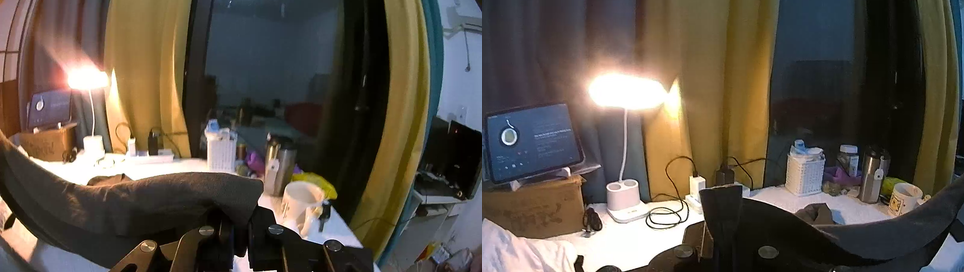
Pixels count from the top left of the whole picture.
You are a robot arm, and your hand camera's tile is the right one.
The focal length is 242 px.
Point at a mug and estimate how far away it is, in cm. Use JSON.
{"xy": [905, 196], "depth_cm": 50.9}
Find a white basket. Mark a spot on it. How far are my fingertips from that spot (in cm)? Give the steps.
Where the fingertips would meet: at (724, 202), depth ≈ 13.1 cm
White basket: at (806, 173), depth ≈ 70.3 cm
Forward = object depth − fingertip depth = 70.3 − 13.1 = 57.2 cm
Right of the fingertips ≈ 24.8 cm
Down from the fingertips ≈ 6.5 cm
Distance = √(forward² + right² + down²) = √(57.2² + 24.8² + 6.5²) = 62.7 cm
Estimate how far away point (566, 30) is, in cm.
43.3
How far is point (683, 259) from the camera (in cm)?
7.6
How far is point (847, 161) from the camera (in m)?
0.766
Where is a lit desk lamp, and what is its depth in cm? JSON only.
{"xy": [626, 133], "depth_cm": 56.3}
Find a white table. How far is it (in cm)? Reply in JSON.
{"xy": [632, 236], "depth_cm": 49.5}
